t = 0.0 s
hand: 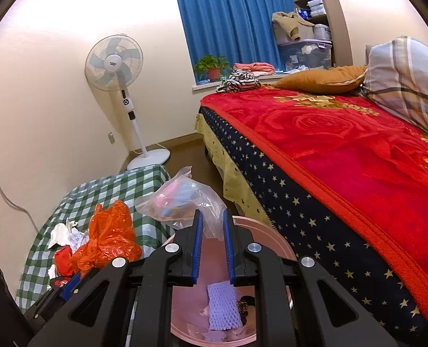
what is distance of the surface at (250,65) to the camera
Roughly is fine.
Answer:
I'd estimate 1479 mm.
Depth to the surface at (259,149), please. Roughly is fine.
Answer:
It's roughly 315 mm from the lens.
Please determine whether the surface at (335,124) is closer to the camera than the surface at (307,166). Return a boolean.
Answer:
false
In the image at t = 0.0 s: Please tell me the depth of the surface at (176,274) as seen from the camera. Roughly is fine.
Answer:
65 mm or so.
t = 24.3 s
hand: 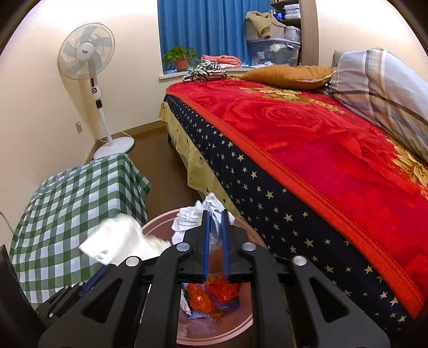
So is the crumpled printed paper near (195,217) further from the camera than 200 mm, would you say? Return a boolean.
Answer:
false
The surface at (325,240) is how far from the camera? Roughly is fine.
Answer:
129 mm.
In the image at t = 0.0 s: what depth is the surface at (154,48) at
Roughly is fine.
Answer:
That's 1140 mm.
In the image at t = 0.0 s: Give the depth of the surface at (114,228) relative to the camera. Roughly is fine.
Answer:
I'd say 176 mm.
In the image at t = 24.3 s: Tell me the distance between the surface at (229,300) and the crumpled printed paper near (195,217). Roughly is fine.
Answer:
About 301 mm, straight-line.
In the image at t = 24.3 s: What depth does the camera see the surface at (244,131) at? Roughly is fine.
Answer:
277 mm.
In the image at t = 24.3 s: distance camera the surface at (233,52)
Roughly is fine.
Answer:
It's about 1811 mm away.
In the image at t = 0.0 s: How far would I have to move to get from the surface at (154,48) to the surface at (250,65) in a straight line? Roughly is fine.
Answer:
I get 930 mm.
